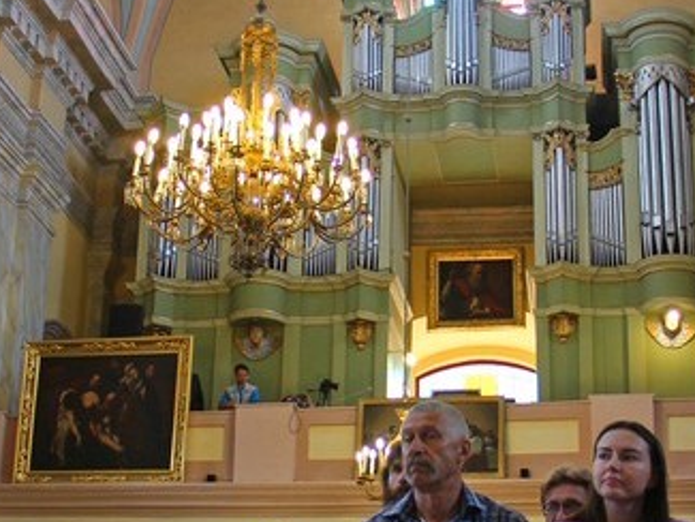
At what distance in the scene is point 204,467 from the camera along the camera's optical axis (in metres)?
13.2

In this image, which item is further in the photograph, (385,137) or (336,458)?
(385,137)

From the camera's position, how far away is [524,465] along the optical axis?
42.4 feet

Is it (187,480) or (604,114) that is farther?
(604,114)

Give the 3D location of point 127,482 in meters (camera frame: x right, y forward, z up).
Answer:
(-1.98, 13.08, -1.98)

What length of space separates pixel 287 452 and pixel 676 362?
4.10 m

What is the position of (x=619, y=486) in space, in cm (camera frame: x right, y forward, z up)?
(61, 328, -51)

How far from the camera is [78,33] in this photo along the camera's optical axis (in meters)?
14.8

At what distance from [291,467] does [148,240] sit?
3.51m

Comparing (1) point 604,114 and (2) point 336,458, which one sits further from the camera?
(1) point 604,114

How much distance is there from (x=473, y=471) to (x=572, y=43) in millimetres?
5257

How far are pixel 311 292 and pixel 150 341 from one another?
2205 mm

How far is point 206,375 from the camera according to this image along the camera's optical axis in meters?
14.9

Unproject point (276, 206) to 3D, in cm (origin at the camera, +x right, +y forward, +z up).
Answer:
(-47, 973, 36)

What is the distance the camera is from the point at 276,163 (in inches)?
380

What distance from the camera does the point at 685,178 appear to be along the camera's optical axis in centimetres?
1478

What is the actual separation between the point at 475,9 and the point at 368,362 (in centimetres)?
419

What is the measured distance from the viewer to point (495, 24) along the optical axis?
16.1 metres

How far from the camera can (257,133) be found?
961 centimetres

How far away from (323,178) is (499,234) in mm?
7220

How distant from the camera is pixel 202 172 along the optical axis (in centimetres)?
984
